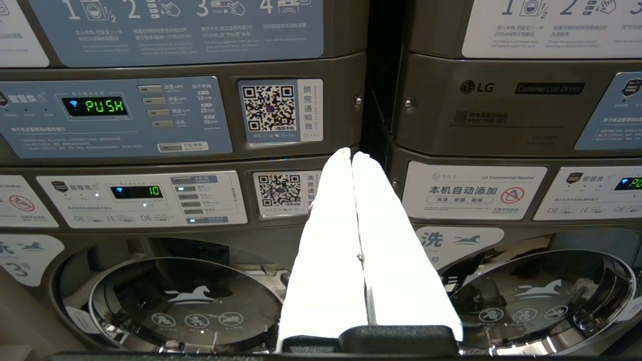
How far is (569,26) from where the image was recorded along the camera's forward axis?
0.342 meters

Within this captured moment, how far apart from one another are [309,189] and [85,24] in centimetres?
32.6

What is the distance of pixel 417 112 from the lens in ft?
1.400

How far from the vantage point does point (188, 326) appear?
0.760 m

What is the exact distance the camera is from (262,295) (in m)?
0.686

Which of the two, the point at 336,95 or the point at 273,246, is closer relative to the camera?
the point at 336,95

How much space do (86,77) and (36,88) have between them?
0.212ft

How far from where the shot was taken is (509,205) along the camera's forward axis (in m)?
0.510

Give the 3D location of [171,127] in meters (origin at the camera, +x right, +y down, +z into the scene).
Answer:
(-0.188, -0.073, 0.408)

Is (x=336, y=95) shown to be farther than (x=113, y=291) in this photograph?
No

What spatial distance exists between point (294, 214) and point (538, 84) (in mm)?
369

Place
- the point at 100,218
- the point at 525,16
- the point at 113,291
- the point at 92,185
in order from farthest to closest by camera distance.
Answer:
1. the point at 113,291
2. the point at 100,218
3. the point at 92,185
4. the point at 525,16

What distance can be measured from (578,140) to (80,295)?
91.9 centimetres

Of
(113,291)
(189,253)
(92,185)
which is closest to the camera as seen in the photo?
(92,185)

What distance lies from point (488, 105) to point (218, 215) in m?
0.405

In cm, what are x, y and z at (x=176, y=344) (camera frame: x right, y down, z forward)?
(-36.6, 39.6, 81.9)

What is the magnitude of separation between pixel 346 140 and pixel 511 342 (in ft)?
2.436

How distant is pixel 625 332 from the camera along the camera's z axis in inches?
32.52

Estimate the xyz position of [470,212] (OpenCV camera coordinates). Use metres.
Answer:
(0.233, 0.042, 0.522)

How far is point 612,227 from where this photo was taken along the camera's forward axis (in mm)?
545

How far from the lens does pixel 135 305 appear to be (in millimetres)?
712

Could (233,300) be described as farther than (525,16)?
Yes

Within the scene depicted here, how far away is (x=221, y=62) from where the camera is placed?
0.364 metres
